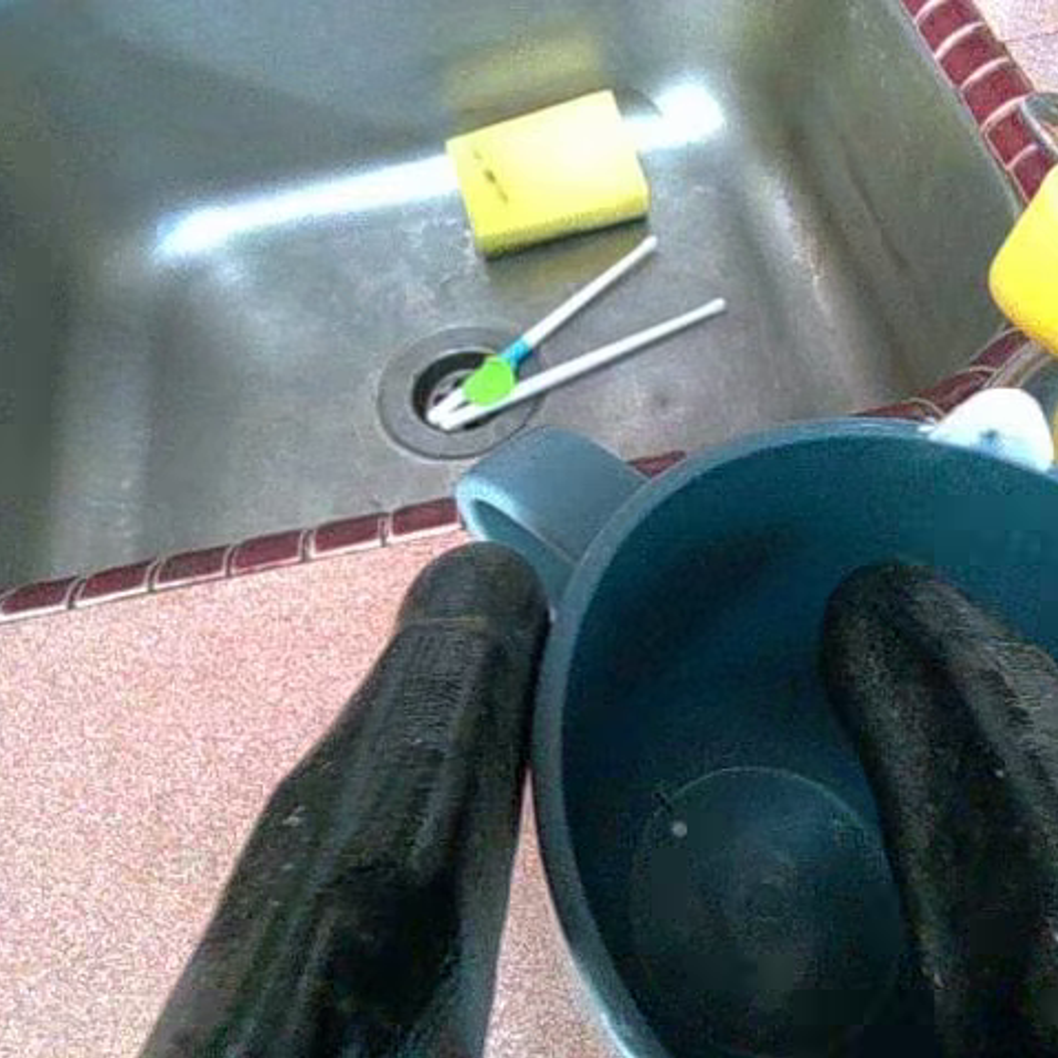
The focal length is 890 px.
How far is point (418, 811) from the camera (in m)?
0.061
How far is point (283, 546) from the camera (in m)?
0.219
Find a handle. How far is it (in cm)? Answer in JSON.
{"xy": [540, 495], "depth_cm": 12.0}
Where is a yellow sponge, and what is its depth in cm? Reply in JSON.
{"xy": [544, 175], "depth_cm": 46.7}
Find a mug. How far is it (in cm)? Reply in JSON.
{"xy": [727, 904], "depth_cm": 12.5}
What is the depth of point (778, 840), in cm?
12.9
